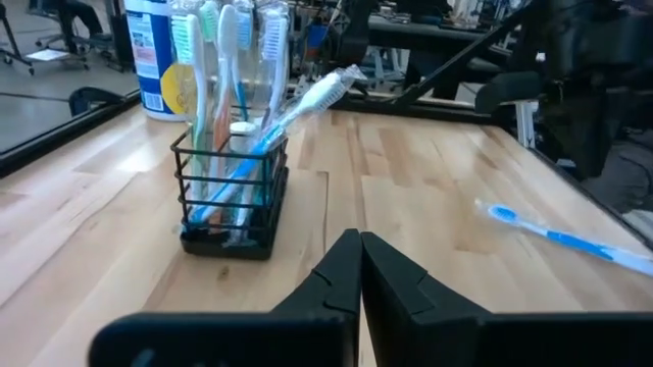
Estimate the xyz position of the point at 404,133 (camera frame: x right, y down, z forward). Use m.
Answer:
(0.133, -0.094, 0.583)

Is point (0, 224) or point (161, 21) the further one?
point (161, 21)

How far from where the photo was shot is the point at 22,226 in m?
0.281

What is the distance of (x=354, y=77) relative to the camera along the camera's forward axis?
8.41 inches

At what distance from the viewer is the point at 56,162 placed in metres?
0.373

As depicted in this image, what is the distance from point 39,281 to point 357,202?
28.3 cm

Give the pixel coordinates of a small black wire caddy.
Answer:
(233,194)

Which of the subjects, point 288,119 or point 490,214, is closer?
point 288,119

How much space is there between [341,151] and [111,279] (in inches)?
12.81

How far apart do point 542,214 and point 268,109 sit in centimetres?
34.5

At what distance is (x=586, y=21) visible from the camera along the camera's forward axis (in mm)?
284

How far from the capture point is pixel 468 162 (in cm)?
50.0

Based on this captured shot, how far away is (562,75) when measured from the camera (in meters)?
0.300

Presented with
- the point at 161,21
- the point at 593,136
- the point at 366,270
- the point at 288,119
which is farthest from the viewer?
the point at 161,21

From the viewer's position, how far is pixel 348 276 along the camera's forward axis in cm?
7.2

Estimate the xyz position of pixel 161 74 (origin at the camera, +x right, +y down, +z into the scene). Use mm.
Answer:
(-249, -166, 487)

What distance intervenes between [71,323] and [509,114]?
0.722m

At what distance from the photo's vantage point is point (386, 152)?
0.499 m
